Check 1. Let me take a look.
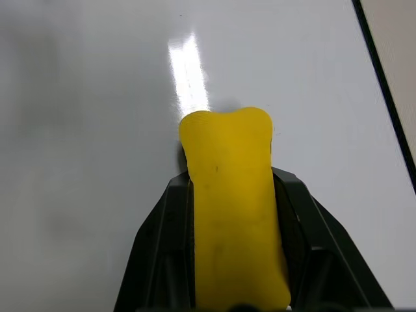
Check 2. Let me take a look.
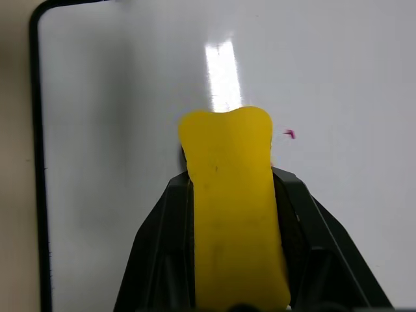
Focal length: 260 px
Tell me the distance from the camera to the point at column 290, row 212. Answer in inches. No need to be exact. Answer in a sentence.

From the lens, the point at column 290, row 212 is about 3 in away.

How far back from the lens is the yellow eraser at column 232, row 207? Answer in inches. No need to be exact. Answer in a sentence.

Seen from the camera, the yellow eraser at column 232, row 207 lies at a depth of 3 in.

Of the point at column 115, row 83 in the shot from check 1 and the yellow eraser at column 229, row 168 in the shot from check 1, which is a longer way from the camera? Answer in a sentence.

Of the point at column 115, row 83 in the shot from check 1 and the yellow eraser at column 229, row 168 in the shot from check 1, the more distant from the viewpoint is the point at column 115, row 83 in the shot from check 1.

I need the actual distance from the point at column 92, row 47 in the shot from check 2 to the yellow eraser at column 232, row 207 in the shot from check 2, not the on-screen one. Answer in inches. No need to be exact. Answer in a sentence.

The direct distance between the point at column 92, row 47 in the shot from check 2 and the yellow eraser at column 232, row 207 in the shot from check 2 works out to 4 in.

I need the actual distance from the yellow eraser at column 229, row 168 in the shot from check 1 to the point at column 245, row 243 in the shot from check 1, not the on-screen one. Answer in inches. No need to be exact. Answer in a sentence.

The distance from the yellow eraser at column 229, row 168 in the shot from check 1 to the point at column 245, row 243 in the shot from check 1 is 1 in.

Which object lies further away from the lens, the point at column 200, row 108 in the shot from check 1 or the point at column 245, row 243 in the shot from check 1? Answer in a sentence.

Of the point at column 200, row 108 in the shot from check 1 and the point at column 245, row 243 in the shot from check 1, the camera is farther from the point at column 200, row 108 in the shot from check 1.

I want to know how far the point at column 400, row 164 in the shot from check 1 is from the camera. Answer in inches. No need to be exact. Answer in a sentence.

The depth of the point at column 400, row 164 in the shot from check 1 is 5 in.

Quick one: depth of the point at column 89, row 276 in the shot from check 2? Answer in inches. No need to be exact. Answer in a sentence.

The point at column 89, row 276 in the shot from check 2 lies at roughly 4 in from the camera.

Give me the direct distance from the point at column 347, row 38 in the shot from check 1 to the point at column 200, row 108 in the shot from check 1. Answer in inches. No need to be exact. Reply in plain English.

Straight-line distance, the point at column 347, row 38 in the shot from check 1 to the point at column 200, row 108 in the shot from check 1: 3 in.

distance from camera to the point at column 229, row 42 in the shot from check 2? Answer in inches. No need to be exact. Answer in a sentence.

Judging by eye, the point at column 229, row 42 in the shot from check 2 is 5 in from the camera.

